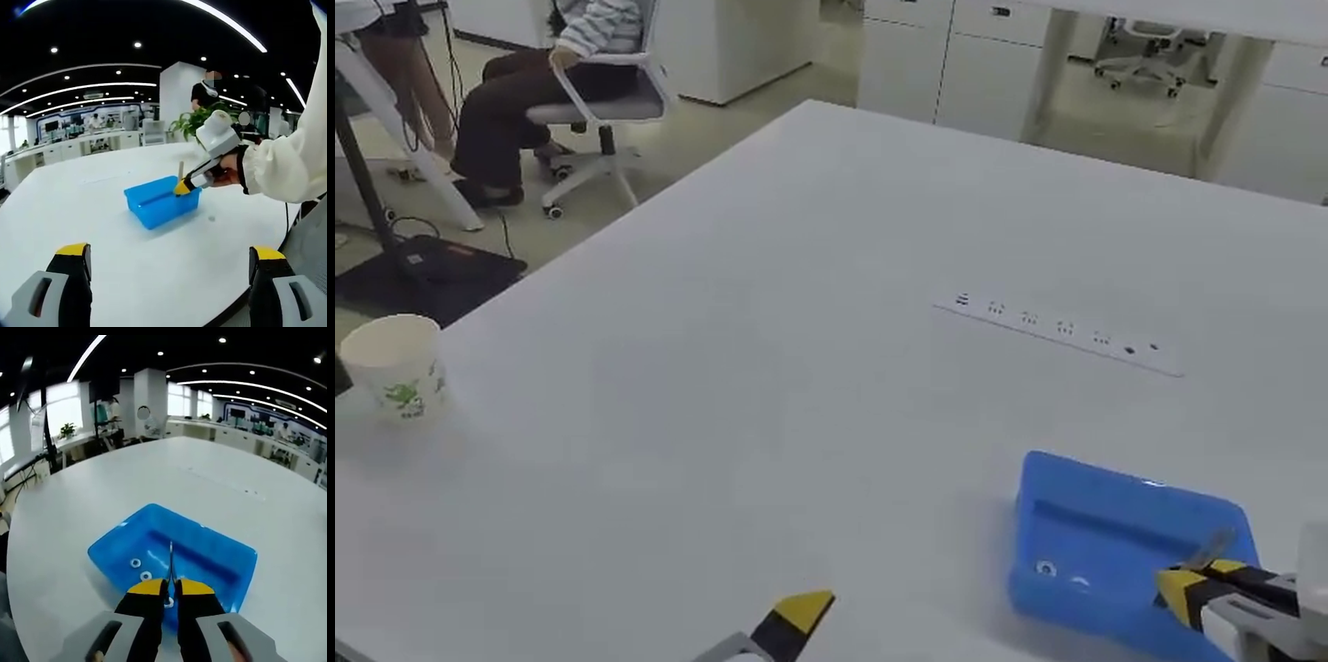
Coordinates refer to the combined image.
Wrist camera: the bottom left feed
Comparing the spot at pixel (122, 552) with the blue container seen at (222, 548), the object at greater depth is the spot at pixel (122, 552).
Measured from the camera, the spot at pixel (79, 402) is 2.886 metres away.
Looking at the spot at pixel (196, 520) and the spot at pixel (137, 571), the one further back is the spot at pixel (196, 520).
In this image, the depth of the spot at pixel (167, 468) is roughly 0.472 metres.
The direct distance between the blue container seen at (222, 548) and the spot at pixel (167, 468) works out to 0.354 metres.
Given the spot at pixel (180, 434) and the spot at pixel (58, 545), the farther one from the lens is the spot at pixel (180, 434).
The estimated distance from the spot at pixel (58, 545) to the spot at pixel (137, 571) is 0.165 metres.
